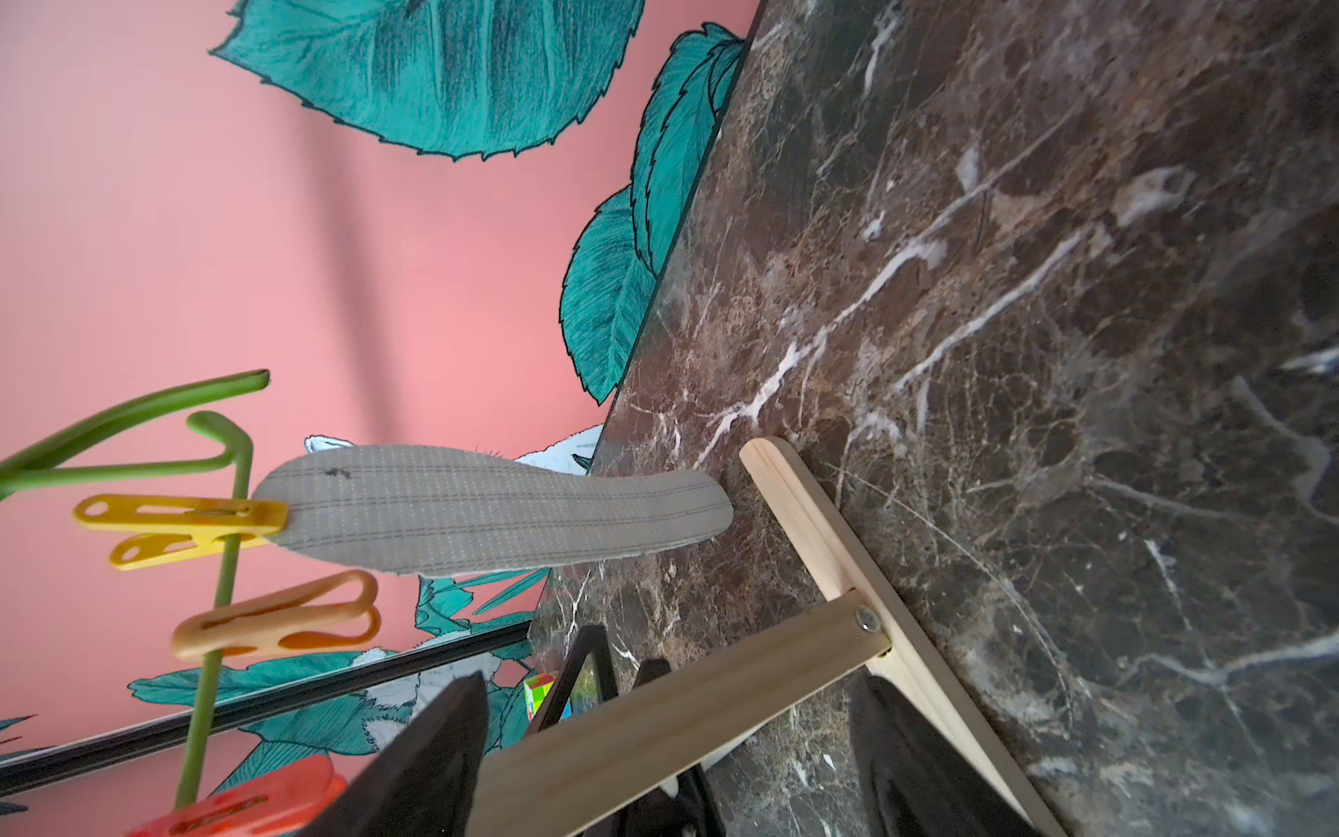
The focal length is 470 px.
Prompt: Working rightmost-first in the camera view, which should be grasped before the other, the yellow clip located at [183, 527] or the light grey shoe insole?
Response: The light grey shoe insole.

Prompt: If this photo were rotated 90 degrees clockwise, would the yellow clip located at [183, 527] be below or above the light grey shoe insole?
Response: Above.

